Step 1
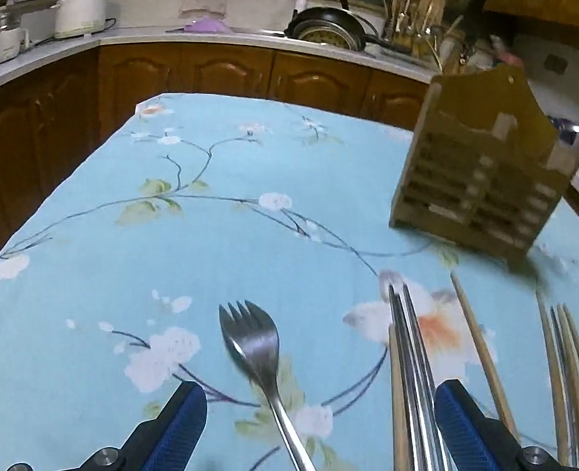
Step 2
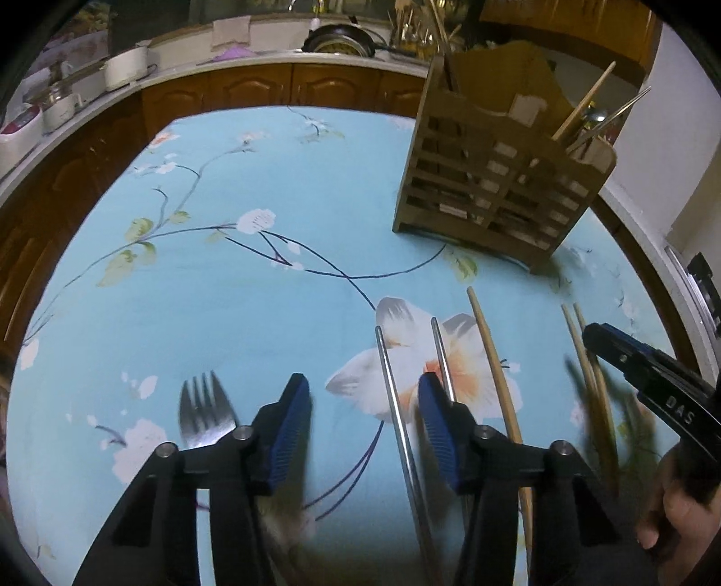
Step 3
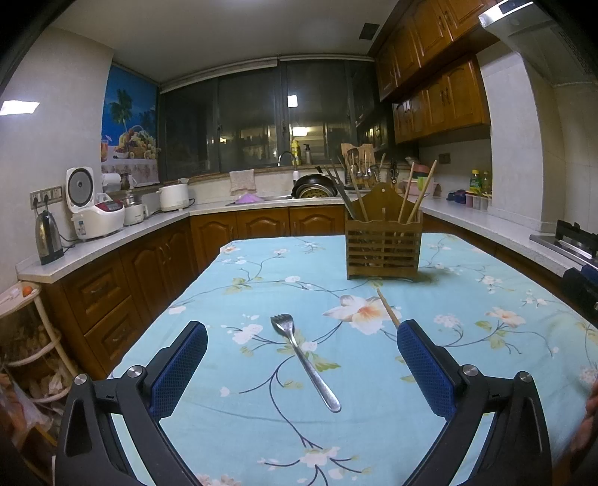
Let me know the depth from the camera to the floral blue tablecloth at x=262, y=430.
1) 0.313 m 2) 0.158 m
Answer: 2) 0.158 m
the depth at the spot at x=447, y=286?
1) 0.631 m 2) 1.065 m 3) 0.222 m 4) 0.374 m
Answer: 4) 0.374 m
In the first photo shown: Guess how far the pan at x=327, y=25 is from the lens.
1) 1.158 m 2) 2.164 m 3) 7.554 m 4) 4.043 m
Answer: 1) 1.158 m
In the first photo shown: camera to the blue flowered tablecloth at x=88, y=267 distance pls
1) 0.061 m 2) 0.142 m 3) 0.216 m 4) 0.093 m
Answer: 3) 0.216 m
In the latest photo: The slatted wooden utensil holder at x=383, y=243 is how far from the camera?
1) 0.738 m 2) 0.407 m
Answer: 2) 0.407 m
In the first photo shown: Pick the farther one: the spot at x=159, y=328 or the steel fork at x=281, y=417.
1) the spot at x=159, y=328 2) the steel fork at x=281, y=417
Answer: 1) the spot at x=159, y=328
